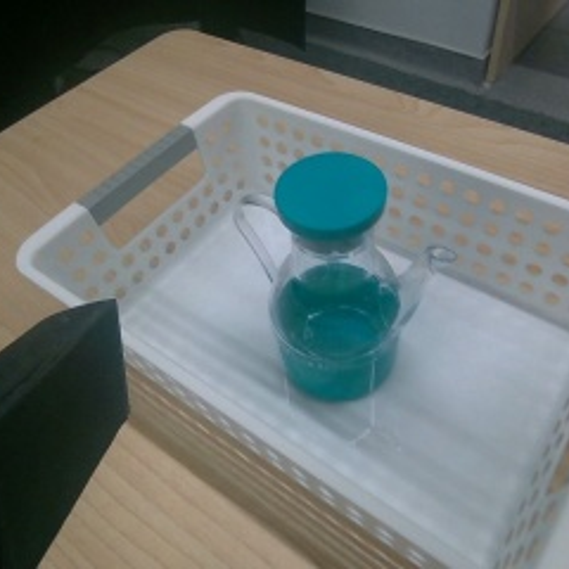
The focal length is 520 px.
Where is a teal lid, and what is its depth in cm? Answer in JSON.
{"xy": [330, 190], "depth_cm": 19.3}
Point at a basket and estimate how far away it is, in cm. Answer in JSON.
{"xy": [427, 461], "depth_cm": 24.5}
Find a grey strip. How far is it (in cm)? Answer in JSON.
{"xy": [124, 183], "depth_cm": 27.8}
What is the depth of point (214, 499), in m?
0.241
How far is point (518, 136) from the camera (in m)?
0.395
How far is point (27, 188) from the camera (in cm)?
39.8
